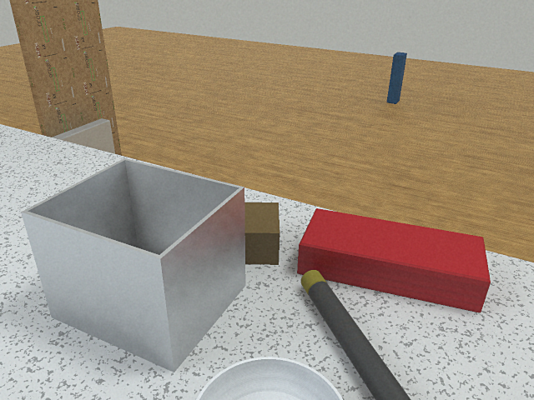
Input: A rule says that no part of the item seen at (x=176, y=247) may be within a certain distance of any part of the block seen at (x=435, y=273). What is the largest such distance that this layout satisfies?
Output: Roughly 3.3cm.
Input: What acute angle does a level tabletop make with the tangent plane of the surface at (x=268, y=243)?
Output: Roughly 90 deg.
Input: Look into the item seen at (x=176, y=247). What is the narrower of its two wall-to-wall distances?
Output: Roughly 6.7cm.
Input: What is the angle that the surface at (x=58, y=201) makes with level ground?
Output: Roughly 89 deg.
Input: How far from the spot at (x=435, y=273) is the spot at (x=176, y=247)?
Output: Roughly 14.5cm.
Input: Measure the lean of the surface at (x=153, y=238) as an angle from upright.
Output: Roughly 0 deg.
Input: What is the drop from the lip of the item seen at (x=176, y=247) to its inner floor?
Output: Roughly 6.5cm.
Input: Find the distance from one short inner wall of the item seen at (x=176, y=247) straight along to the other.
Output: Roughly 7.7cm.
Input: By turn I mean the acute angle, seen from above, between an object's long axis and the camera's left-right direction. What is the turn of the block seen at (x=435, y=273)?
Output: Roughly 18 deg.
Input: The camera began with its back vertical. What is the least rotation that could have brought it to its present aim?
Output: Roughly 29 deg.
